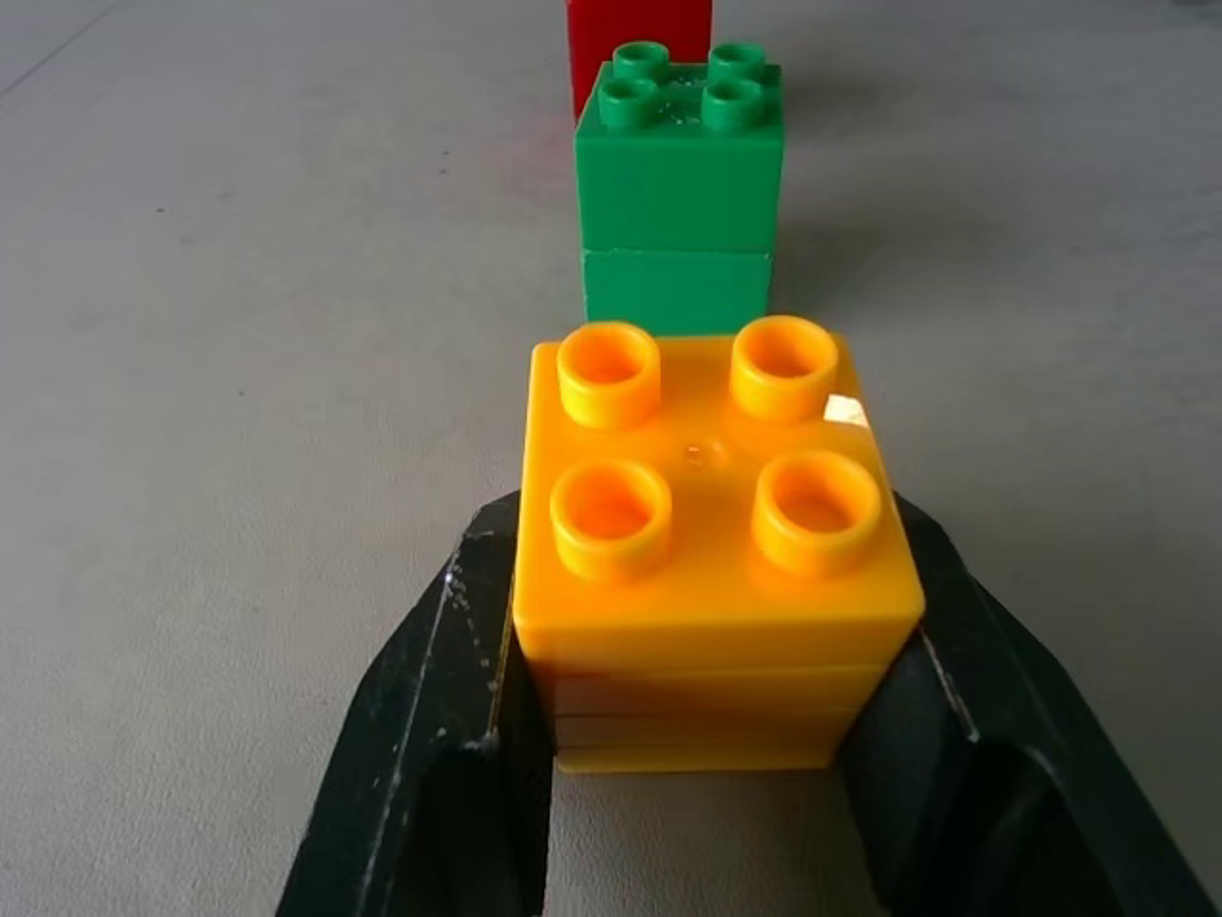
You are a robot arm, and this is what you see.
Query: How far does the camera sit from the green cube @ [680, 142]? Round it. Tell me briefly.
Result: 5 inches.
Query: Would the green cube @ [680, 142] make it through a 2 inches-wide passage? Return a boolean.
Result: true
